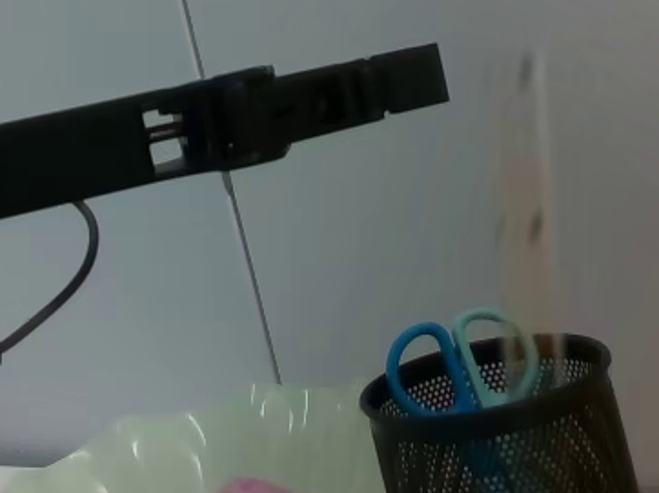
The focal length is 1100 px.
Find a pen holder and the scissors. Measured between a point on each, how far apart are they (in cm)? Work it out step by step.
Pen holder: pixel (530, 473), depth ≈ 32.9 cm
Scissors: pixel (457, 364), depth ≈ 38.7 cm
Gap in the image plane ≈ 2.2 cm
Depth gap = 38.7 - 32.9 = 5.8 cm
Distance = √(gap in the image plane² + depth gap²) = √(2.2² + 5.8²) = 6.2 cm
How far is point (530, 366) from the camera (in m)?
0.391
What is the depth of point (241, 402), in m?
0.600
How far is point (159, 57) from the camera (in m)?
0.641
